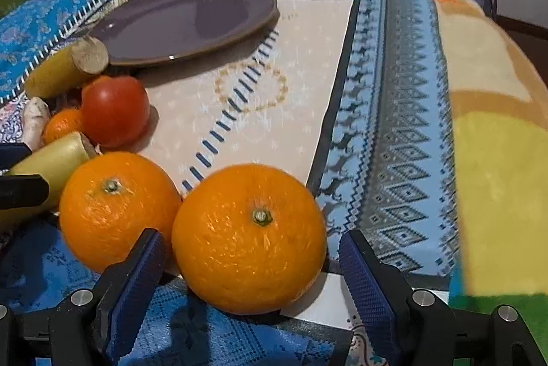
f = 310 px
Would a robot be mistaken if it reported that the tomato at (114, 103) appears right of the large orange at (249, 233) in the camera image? Yes
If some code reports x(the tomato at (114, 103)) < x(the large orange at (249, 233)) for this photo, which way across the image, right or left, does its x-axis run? Right
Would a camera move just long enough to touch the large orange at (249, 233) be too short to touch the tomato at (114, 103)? Yes
